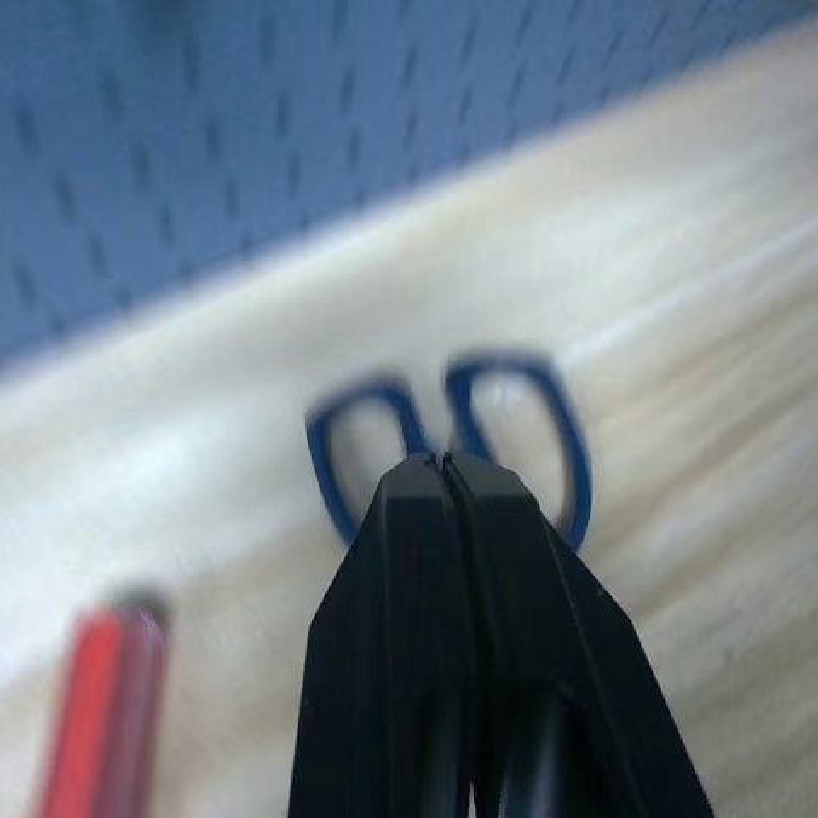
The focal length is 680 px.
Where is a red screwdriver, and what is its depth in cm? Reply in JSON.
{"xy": [97, 716], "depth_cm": 17.2}
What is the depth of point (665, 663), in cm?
18.2
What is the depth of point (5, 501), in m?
0.223
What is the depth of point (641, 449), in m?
0.214
